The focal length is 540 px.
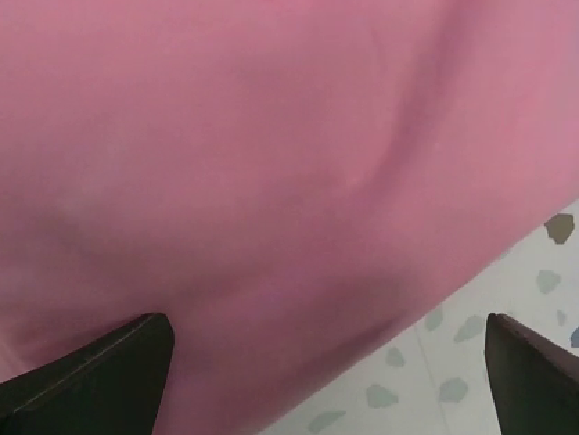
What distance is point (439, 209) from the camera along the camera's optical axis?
6.67 inches

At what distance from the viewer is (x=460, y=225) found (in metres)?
0.173

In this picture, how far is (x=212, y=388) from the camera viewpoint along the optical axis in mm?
156

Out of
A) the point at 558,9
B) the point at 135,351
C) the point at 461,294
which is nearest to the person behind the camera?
the point at 135,351

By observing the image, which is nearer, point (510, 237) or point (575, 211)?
point (510, 237)

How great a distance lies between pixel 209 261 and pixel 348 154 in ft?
0.168

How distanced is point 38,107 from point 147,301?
0.054 m

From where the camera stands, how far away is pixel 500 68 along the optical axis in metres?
0.172

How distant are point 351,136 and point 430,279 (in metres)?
0.053

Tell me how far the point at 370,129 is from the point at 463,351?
111 mm

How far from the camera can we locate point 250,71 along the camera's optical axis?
0.504 feet

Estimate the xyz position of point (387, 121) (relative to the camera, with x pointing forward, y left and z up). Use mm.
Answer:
(166, -30, 30)

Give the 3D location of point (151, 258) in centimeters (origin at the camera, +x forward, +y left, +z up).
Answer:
(14.7, 3.6, -1.1)

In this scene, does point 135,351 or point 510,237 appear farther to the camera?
point 510,237

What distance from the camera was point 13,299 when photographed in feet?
0.450

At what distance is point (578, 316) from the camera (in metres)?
0.242

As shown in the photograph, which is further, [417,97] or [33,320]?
[417,97]

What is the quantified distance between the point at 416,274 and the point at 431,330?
53 millimetres

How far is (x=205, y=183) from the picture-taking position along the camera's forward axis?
0.150 meters

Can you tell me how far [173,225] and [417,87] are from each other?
84mm

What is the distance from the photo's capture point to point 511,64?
0.569 ft

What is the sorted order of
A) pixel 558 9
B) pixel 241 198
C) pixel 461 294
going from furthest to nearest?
pixel 461 294
pixel 558 9
pixel 241 198

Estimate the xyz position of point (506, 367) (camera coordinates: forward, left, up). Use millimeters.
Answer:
(121, -51, -36)
